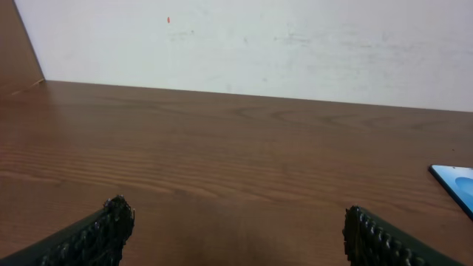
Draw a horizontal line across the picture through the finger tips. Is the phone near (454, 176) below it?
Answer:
no
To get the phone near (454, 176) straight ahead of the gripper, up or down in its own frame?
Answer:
down
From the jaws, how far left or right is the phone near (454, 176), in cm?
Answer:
right 33.5
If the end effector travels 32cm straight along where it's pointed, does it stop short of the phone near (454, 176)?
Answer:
no
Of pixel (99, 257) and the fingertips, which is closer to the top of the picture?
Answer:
the fingertips
